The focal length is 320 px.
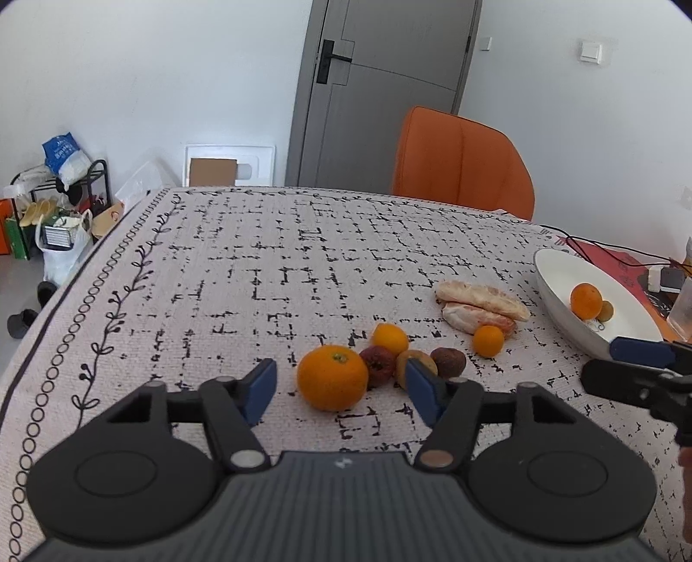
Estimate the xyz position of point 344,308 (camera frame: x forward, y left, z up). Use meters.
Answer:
(0.243, 0.000, -0.015)

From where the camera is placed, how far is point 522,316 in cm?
24.0

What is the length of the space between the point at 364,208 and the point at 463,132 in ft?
1.80

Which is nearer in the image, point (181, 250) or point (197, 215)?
point (181, 250)

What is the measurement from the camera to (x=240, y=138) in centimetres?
142.4

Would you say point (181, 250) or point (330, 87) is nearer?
point (181, 250)

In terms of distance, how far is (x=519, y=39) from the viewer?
97.2 centimetres

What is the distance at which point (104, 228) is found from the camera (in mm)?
1226

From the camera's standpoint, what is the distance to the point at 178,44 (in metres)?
1.05

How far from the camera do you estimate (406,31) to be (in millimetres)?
1228

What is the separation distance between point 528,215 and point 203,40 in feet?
5.11

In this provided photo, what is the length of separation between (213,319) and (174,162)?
156.8cm

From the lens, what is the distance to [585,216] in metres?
0.86

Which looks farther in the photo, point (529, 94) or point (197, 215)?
point (529, 94)

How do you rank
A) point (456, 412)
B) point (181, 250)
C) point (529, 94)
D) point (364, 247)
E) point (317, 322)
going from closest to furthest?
1. point (456, 412)
2. point (317, 322)
3. point (181, 250)
4. point (364, 247)
5. point (529, 94)

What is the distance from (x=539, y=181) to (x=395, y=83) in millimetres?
880

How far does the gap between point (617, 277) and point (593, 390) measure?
444mm

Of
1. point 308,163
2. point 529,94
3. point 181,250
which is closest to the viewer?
point 181,250

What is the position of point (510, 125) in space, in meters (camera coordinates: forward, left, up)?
(1.172, -0.752, 0.737)

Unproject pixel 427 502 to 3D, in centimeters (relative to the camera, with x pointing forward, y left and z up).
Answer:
(4.7, -1.5, -3.8)

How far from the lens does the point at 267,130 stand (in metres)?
1.43

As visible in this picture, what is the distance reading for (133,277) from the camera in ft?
0.76

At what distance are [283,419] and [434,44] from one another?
6.037ft
